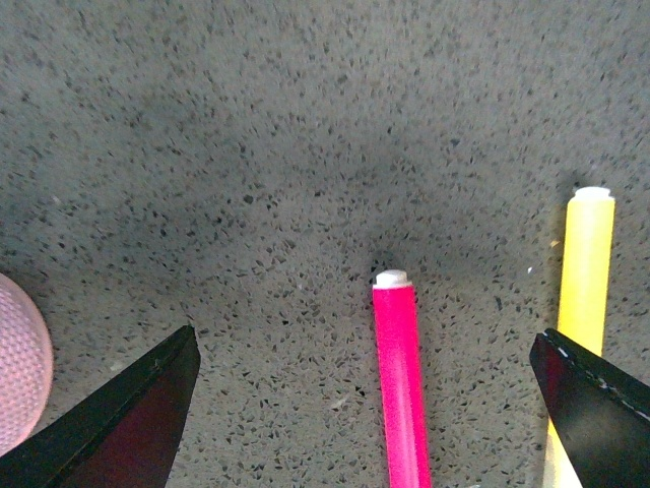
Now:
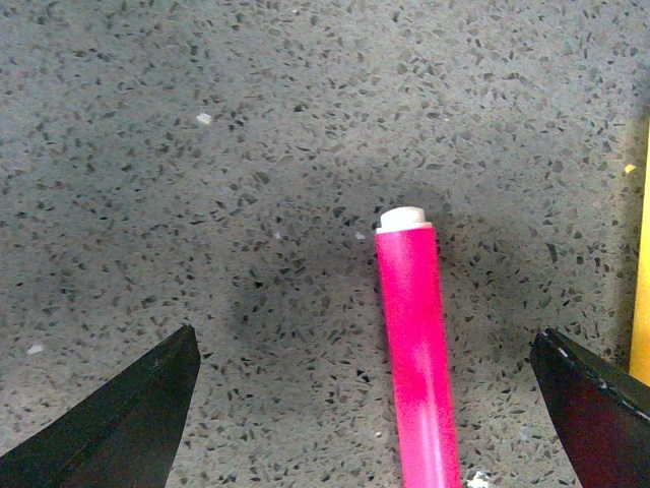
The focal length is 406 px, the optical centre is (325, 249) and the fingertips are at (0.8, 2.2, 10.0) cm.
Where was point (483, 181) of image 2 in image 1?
[450, 250]
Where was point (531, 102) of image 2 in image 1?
[485, 194]
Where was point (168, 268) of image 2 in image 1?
[218, 309]
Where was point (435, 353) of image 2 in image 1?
[412, 375]
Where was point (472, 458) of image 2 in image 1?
[439, 453]
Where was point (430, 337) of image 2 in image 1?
[409, 363]
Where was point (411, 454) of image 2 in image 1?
[394, 449]
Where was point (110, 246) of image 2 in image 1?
[176, 291]
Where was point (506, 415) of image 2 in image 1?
[463, 422]
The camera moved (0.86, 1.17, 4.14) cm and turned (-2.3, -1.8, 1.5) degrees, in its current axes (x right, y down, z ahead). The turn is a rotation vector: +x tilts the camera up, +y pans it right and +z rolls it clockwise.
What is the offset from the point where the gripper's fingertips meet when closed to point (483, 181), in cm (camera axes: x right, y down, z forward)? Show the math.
Match in image 1: (450, 250)
Lens distortion: small
With the camera's turn undone = (450, 250) rotated by (2.3, 1.8, -1.5) degrees = (464, 230)
Disparity in y = 230 - 181 = 49 px
Pixels from centre = 230 - 249 = -19 px
Depth = (focal length * move down - pixels from centre * move ahead) / disparity = (406 * 1.17 - (-19) * 4.14) / 49 = (475.02 - (-78.66)) / 49 = 553.68 / 49 = 11.3 cm
Right of the camera = (x - centre x) * depth / focal length = (483 - 325) * 11.3 / 406 = 4.4 cm
Down from the camera = (y - centre y) * depth / focal length = (181 - 249) * 11.3 / 406 = -1.9 cm
Offset = (right, down, depth) - fingertips = (4.4, -1.9, 11.3) - (0.8, 2.2, 10.0) = (3.6, -4.1, 1.3) cm
Would closing now pinch that exact spot? no
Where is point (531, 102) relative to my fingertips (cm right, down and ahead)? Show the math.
Match in image 1: (485, 194)
Lens distortion: small
With the camera's turn undone = (485, 194) rotated by (2.3, 1.8, -1.5) degrees = (499, 172)
Disparity in y = 172 - 102 = 70 px
Pixels from centre = 172 - 249 = -77 px
Depth = (focal length * move down - pixels from centre * move ahead) / disparity = (406 * 1.17 - (-77) * 4.14) / 70 = (475.02 - (-318.78)) / 70 = 793.8 / 70 = 11.3 cm
Right of the camera = (x - centre x) * depth / focal length = (531 - 325) * 11.3 / 406 = 5.7 cm
Down from the camera = (y - centre y) * depth / focal length = (102 - 249) * 11.3 / 406 = -4.1 cm
Offset = (right, down, depth) - fingertips = (5.7, -4.1, 11.3) - (0.8, 2.2, 10.0) = (4.9, -6.3, 1.3) cm
Would closing now pinch that exact spot? no
